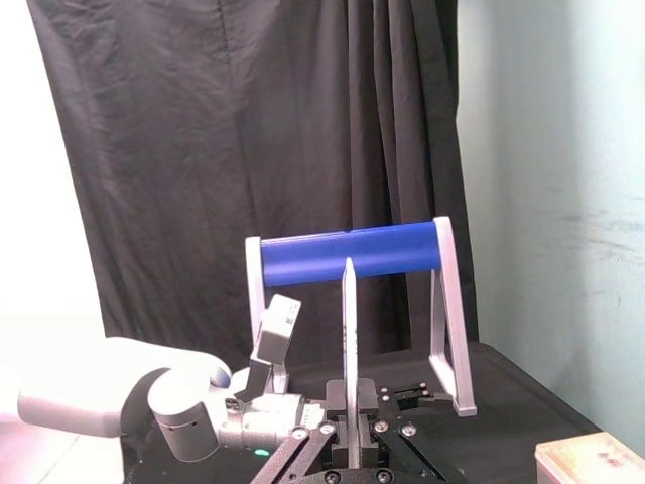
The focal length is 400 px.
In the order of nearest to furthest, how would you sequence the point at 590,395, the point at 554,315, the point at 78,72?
the point at 590,395 < the point at 554,315 < the point at 78,72

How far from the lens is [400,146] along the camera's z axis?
897 millimetres

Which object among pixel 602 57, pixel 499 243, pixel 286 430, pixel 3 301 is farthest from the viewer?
pixel 3 301

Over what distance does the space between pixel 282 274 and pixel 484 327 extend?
3.422 feet

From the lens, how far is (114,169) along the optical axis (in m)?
1.391

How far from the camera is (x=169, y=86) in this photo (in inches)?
50.77

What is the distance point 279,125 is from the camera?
122.3 centimetres

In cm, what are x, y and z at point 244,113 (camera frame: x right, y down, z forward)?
(-25.7, -42.3, 124.1)

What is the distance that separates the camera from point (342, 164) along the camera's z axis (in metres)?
1.143

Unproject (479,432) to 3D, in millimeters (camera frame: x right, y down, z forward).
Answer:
(202, 244, 522)

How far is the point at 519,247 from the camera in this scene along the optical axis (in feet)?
3.602

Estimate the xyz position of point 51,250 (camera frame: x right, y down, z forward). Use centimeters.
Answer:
(-101.9, 0.8, 146.0)

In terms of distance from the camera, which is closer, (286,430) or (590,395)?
(286,430)

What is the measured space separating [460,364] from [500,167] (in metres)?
0.764

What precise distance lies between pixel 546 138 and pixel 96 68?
143.0 centimetres

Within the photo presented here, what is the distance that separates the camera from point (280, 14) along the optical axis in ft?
3.807

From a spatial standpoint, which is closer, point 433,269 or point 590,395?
point 433,269

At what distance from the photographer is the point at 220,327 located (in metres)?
1.388

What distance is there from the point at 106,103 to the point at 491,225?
1357 millimetres

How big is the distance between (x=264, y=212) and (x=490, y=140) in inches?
28.32

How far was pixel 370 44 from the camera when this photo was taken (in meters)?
1.009

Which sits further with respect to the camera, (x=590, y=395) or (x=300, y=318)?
(x=300, y=318)

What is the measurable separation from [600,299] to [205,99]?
1210mm
